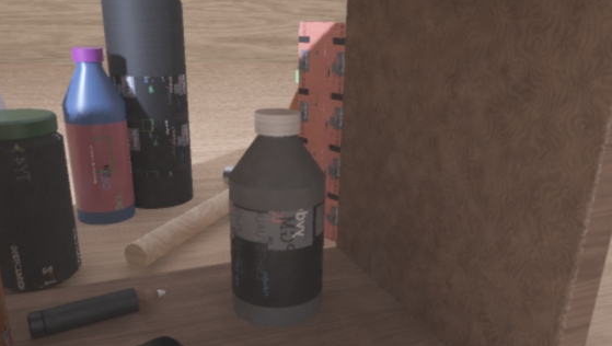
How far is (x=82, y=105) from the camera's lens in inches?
20.62

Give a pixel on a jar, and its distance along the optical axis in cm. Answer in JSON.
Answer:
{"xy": [23, 195], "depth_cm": 39.0}

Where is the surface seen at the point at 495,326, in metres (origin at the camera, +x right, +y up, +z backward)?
(0.106, -0.086, -0.281)

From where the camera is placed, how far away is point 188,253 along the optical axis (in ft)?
1.618

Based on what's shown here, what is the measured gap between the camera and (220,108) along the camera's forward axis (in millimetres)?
1351

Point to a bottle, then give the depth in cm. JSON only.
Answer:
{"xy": [97, 142], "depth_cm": 53.5}

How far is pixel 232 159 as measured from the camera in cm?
84.8

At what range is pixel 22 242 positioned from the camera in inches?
15.68

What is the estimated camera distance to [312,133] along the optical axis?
0.524 metres

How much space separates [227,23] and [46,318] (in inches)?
104.72

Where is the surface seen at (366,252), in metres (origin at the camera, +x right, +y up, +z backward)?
(0.050, -0.066, -0.420)

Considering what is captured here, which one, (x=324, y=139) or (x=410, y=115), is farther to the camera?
(x=324, y=139)

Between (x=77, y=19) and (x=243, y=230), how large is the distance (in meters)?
2.636

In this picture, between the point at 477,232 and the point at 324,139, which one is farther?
the point at 324,139

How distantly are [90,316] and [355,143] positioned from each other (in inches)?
9.36

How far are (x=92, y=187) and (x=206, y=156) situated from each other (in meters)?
0.328

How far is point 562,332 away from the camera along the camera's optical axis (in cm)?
23.8

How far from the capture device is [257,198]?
320mm
